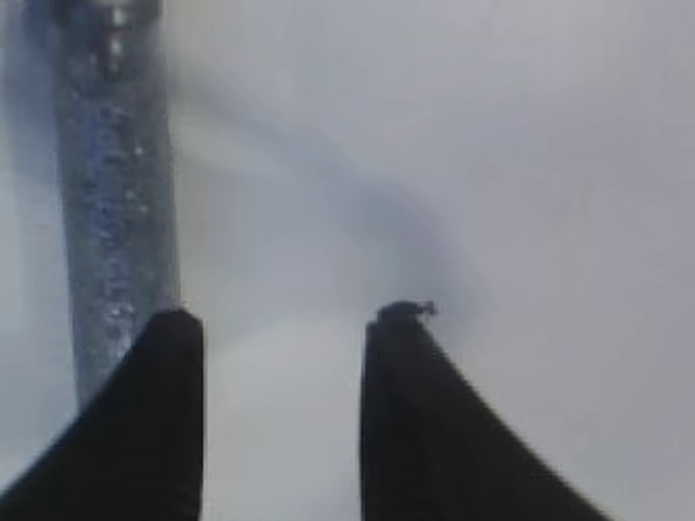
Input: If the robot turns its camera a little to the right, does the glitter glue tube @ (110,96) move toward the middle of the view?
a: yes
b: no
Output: b
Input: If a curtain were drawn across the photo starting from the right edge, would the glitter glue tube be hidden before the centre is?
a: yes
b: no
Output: b
